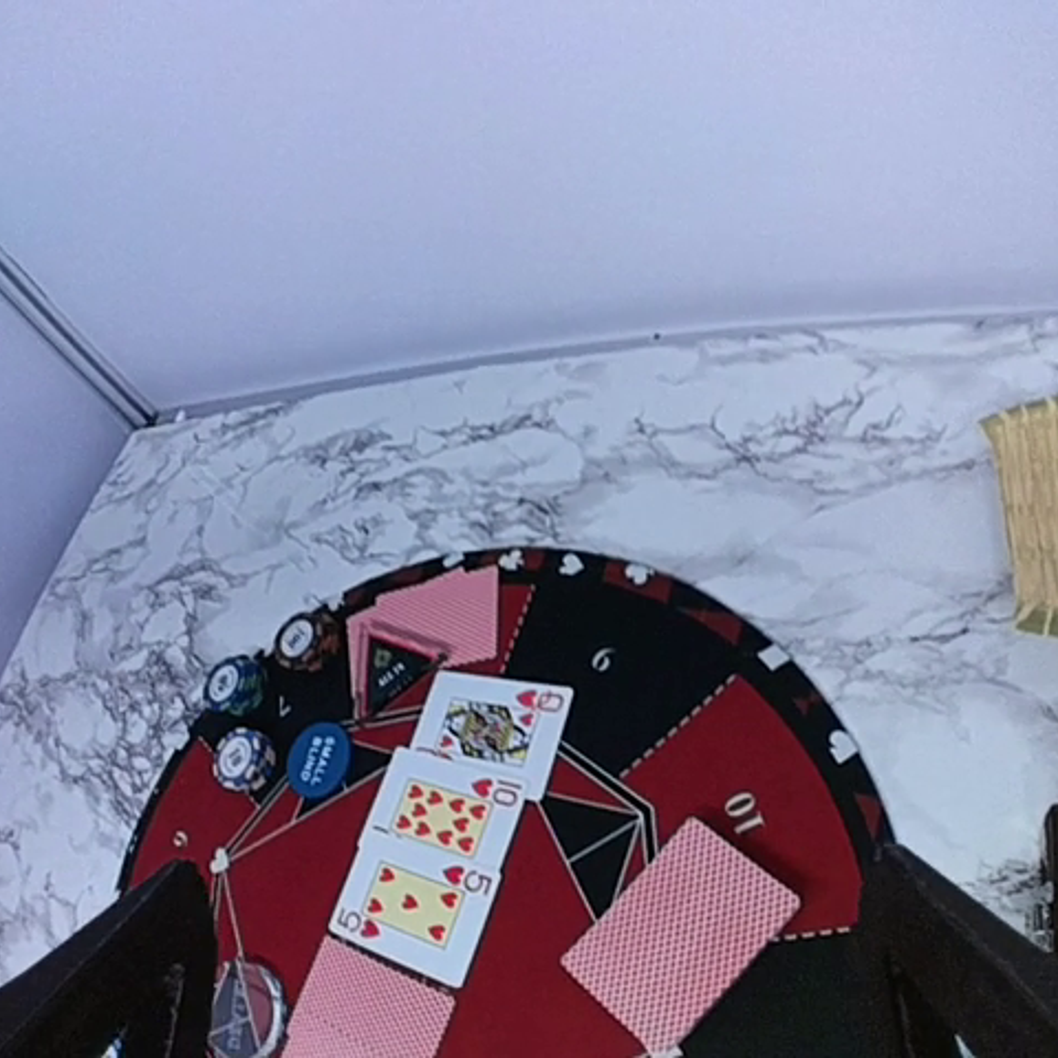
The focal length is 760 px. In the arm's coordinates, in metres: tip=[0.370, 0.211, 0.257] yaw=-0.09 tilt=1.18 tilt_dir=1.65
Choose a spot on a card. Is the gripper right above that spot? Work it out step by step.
Card: pixel (413, 904)
Going straight down, the gripper lands at: (761, 992)
Offset right in the picture ~ -0.169 m
Offset up in the picture ~ 0.058 m
Picture right, in the arm's axes = (cos(yaw), sin(yaw)) = (cos(-0.09), sin(-0.09)) = (0.996, -0.090)
Picture up, in the arm's axes = (-sin(yaw), cos(yaw)) = (0.090, 0.996)
Move = offset right * picture right + offset up * picture up = -0.169 * (0.996, -0.090) + 0.058 * (0.090, 0.996) = (-0.163, 0.073) m
New position = tip + move = (0.370, 0.211) + (-0.163, 0.073) = (0.207, 0.284) m
Length of the move = sqrt((-0.163)**2 + 0.073**2) = 0.179 m
Lined up (within 0.02 m)? 0.179 >= 0.02, so no
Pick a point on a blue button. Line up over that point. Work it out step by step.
Blue button: pixel (320, 754)
Going straight down, the gripper lands at: (761, 992)
Offset right in the picture ~ -0.236 m
Offset up in the picture ~ 0.150 m
Picture right, in the arm's axes = (cos(yaw), sin(yaw)) = (cos(-0.09), sin(-0.09)) = (0.996, -0.090)
Picture up, in the arm's axes = (-sin(yaw), cos(yaw)) = (0.090, 0.996)
Move = offset right * picture right + offset up * picture up = -0.236 * (0.996, -0.090) + 0.150 * (0.090, 0.996) = (-0.222, 0.171) m
New position = tip + move = (0.370, 0.211) + (-0.222, 0.171) = (0.148, 0.382) m
Length of the move = sqrt((-0.222)**2 + 0.171**2) = 0.280 m
Lined up to begin with (within 0.02 m)? 0.280 >= 0.02, so no
